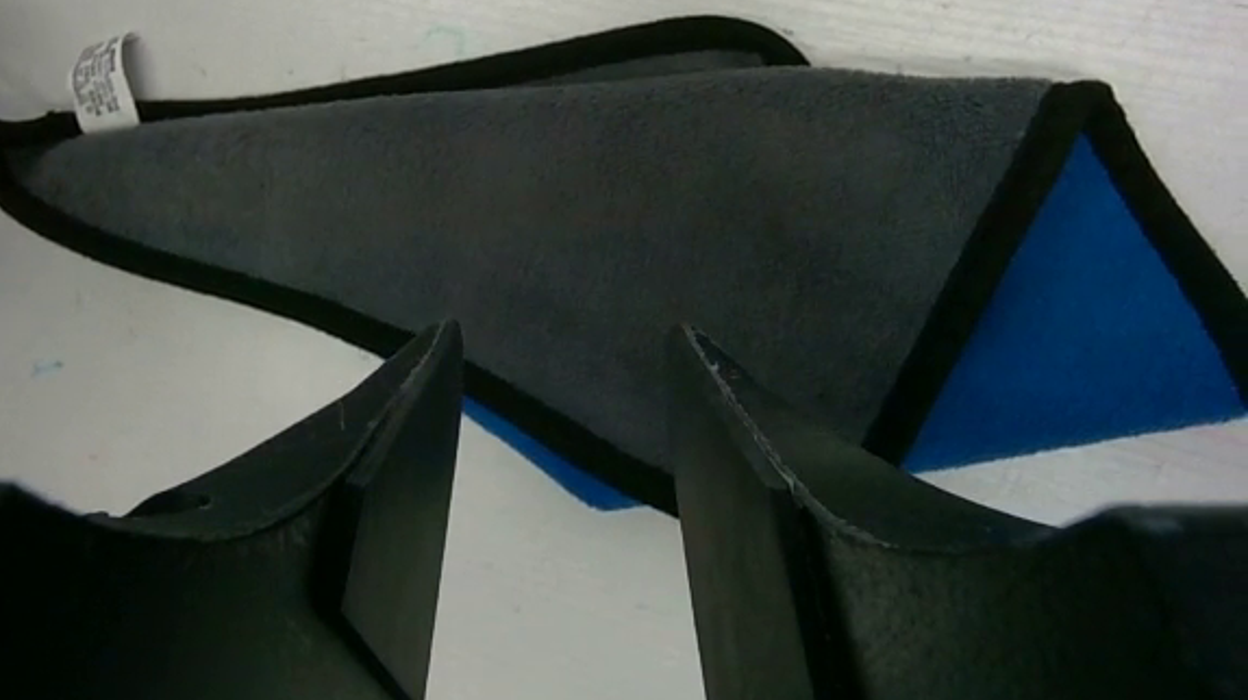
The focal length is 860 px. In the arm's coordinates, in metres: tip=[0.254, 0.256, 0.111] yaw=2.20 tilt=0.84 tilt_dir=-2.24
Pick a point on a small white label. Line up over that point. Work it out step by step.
Small white label: at (105, 105)
Spot straight below the gripper: (650, 292)
Error right in the picture ~ -0.190 m
Error up in the picture ~ 0.055 m
Picture right, in the arm's axes = (cos(yaw), sin(yaw)) = (cos(2.20), sin(2.20)) = (-0.589, 0.808)
Picture up, in the arm's axes = (-sin(yaw), cos(yaw)) = (-0.808, -0.589)
Move = error right * picture right + error up * picture up = -0.190 * (-0.589, 0.808) + 0.055 * (-0.808, -0.589) = (0.067, -0.186) m
New position = tip + move = (0.254, 0.256) + (0.067, -0.186) = (0.321, 0.070) m
Distance to move = sqrt(0.067**2 + (-0.186)**2) = 0.198 m
Lined up before the move (within 0.02 m)? 0.198 >= 0.02, so no
